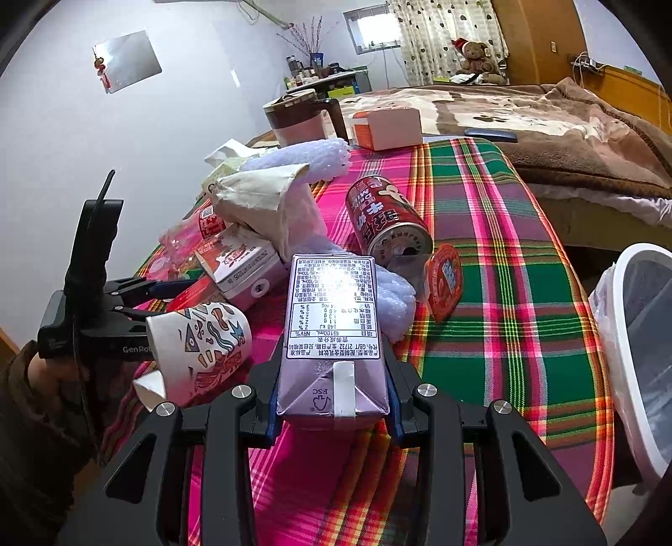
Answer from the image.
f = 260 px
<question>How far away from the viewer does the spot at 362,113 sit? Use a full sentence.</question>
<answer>The spot at 362,113 has a depth from the camera of 14.1 inches.</answer>
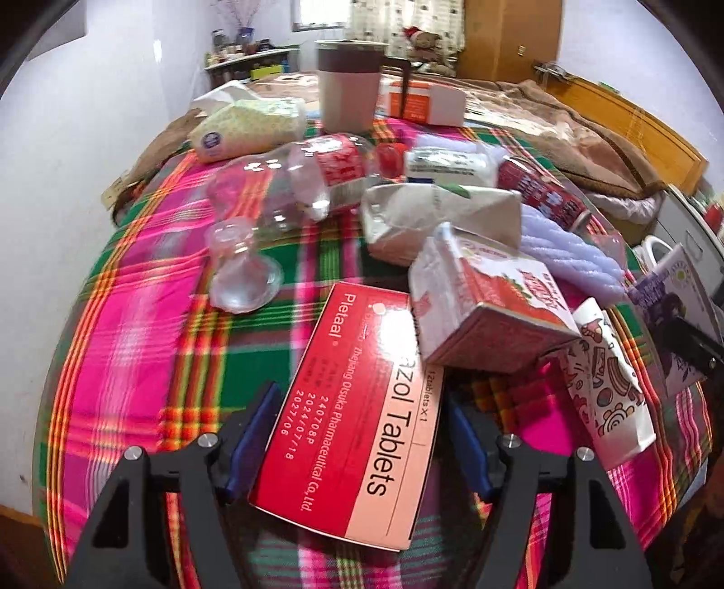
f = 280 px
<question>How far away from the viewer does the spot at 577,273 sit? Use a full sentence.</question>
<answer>The spot at 577,273 has a depth from the camera of 5.8 inches.</answer>
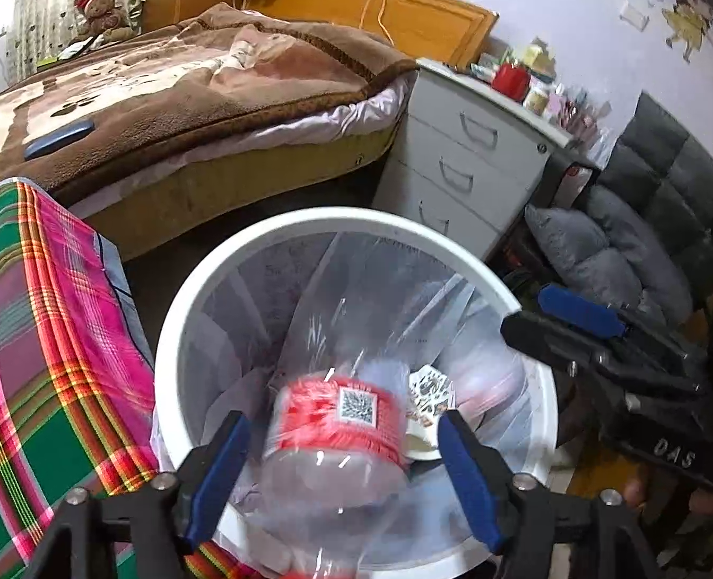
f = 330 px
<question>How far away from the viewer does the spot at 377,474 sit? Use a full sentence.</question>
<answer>The spot at 377,474 has a depth from the camera of 6.5 inches.</answer>
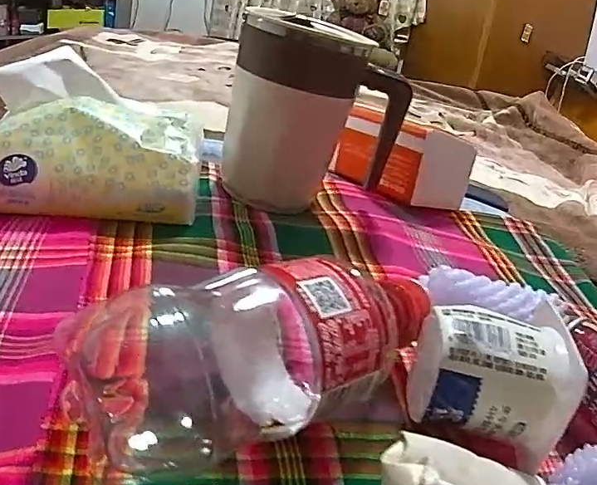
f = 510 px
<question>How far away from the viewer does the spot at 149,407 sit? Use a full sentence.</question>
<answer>The spot at 149,407 has a depth from the camera of 4.9 inches.</answer>
